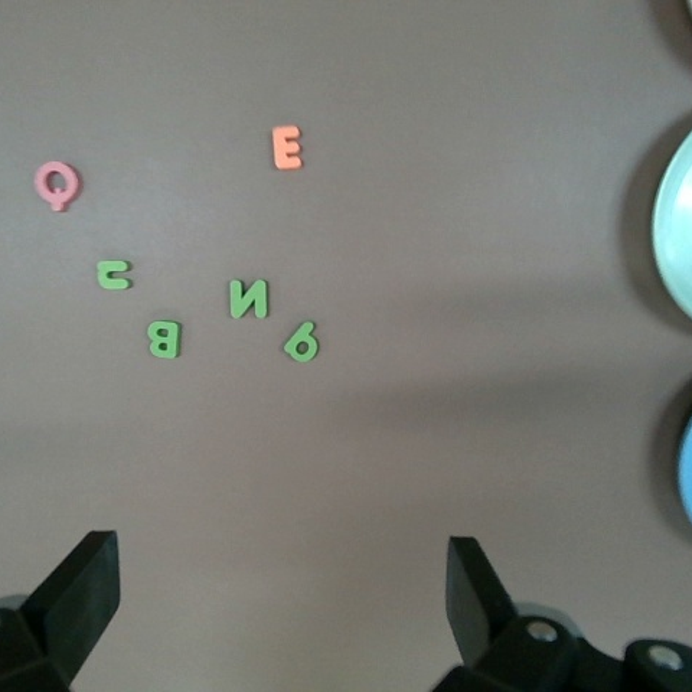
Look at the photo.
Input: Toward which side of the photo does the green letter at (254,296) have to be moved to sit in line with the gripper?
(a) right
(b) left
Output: (a) right
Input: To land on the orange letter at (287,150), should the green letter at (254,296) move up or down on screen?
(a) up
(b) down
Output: (a) up
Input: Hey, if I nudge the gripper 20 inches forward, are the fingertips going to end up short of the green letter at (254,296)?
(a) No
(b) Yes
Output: (a) No
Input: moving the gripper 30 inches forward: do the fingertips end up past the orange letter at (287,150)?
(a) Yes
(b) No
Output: (a) Yes
